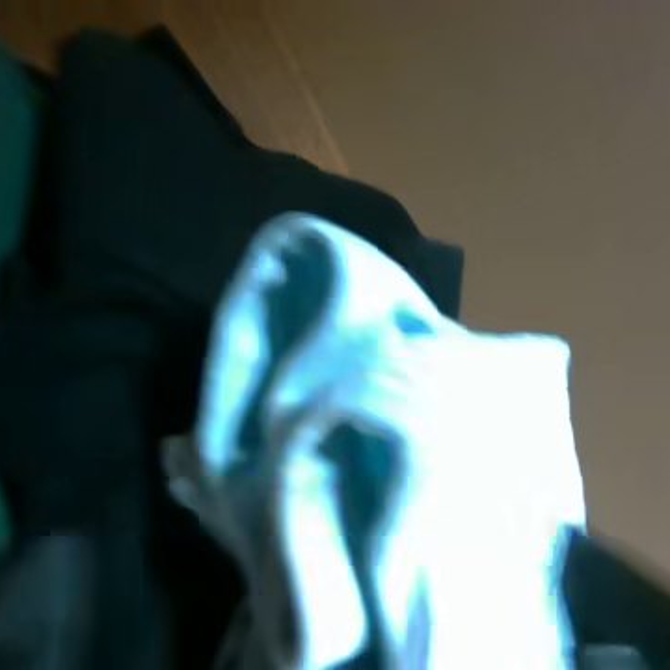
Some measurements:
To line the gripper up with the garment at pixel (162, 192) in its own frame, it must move 3.8 cm up.
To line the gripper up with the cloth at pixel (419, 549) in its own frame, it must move 0.9 cm up.
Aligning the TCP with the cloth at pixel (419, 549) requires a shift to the right.
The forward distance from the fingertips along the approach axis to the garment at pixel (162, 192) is 8.1 cm.
